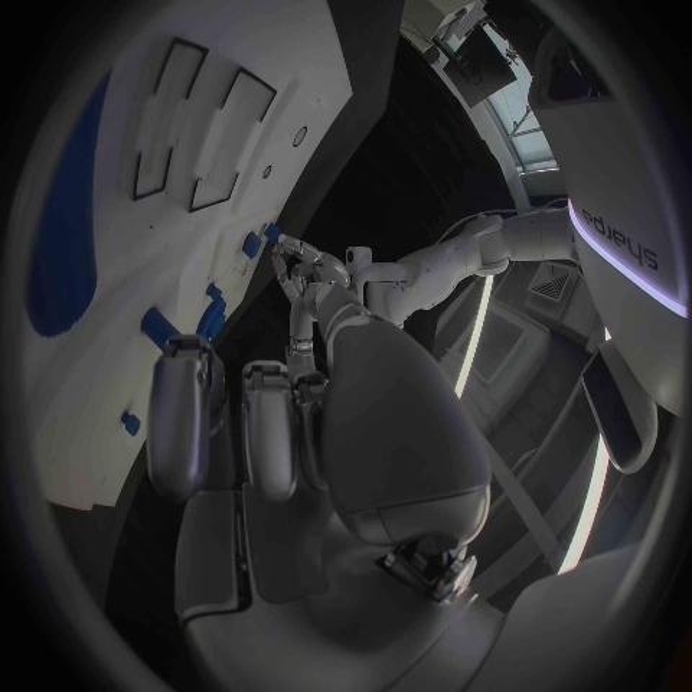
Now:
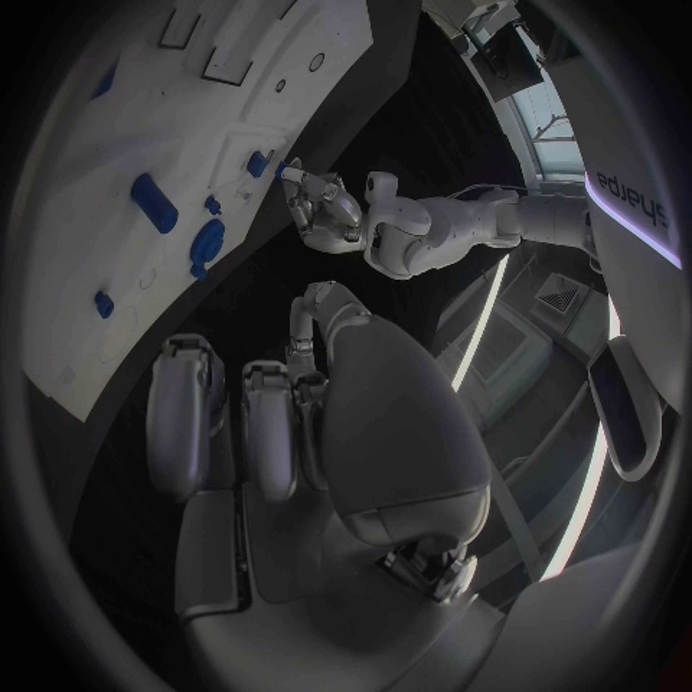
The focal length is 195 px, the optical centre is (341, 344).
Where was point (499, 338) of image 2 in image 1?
[496, 336]
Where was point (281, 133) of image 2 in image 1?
[271, 206]
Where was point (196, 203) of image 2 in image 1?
[198, 296]
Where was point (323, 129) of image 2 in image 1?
[309, 182]
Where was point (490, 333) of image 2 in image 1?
[488, 333]
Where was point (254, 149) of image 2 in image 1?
[247, 232]
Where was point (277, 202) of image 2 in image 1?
[270, 257]
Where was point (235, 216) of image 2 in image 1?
[234, 289]
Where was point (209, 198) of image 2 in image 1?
[210, 286]
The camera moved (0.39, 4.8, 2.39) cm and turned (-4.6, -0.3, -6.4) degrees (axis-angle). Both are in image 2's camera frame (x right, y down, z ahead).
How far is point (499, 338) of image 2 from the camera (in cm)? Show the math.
In image 1: (496, 336)
Lens distortion: too large to triangulate
Estimated depth: about 200.4 cm
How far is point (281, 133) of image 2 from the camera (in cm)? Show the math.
In image 1: (271, 206)
Lens distortion: too large to triangulate
Estimated depth: about 19.3 cm
